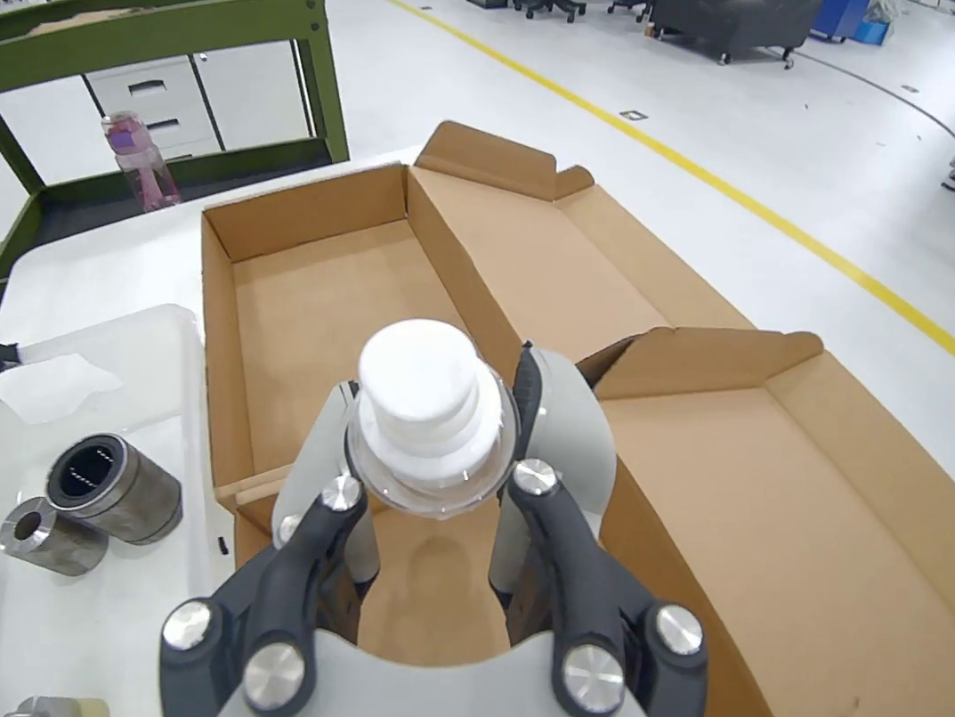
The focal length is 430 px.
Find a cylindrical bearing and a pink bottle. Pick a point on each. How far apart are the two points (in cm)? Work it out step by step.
Cylindrical bearing: at (149, 504), depth: about 26.9 cm
Pink bottle: at (136, 155), depth: about 71.0 cm
Gap in the image plane: about 58.9 cm
Depth gap = 71.0 - 26.9 = 44.1 cm
Total distance = sqrt(gap in the image plane^2 + depth gap^2) = sqrt(58.9^2 + 44.1^2) = 73.6 cm
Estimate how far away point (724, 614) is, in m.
0.192
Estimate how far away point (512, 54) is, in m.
2.745
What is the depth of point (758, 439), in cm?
29.7
